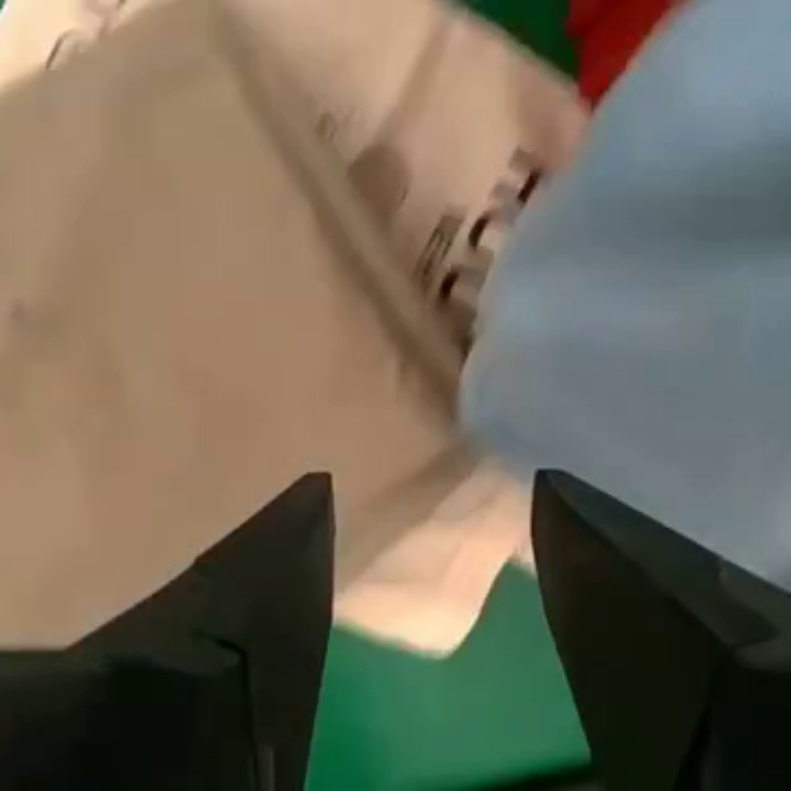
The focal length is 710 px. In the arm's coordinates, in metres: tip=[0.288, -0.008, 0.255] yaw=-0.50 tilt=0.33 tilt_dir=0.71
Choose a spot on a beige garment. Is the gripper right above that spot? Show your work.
Beige garment: pixel (86, 326)
Going straight down, the gripper lands at: (333, 415)
Error right in the picture: about -0.107 m
Error up in the picture: about 0.039 m
Picture right, in the arm's axes = (cos(yaw), sin(yaw)) = (cos(-0.50), sin(-0.50)) = (0.878, -0.479)
Picture up, in the arm's axes = (-sin(yaw), cos(yaw)) = (0.479, 0.878)
Move = error right * picture right + error up * picture up = -0.107 * (0.878, -0.479) + 0.039 * (0.479, 0.878) = (-0.075, 0.085) m
Goal = tip + move = (0.288, -0.008) + (-0.075, 0.085) = (0.213, 0.077) m
Length of the move = sqrt((-0.075)^2 + 0.085^2) = 0.113 m
Lined up (within 0.02 m)? 0.113 >= 0.02, so no
